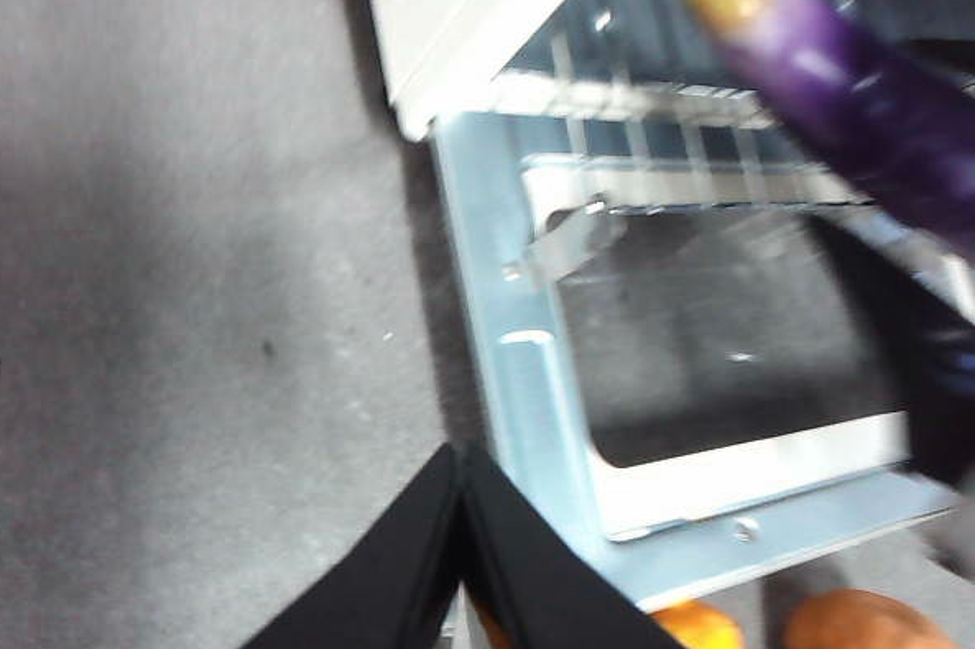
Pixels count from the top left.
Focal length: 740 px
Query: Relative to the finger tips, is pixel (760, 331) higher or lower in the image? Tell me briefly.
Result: Pixel (760, 331) is higher in the image.
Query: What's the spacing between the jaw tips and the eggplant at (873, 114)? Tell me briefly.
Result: The gap is 6.1 inches.
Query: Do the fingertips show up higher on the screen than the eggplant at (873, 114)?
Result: No.
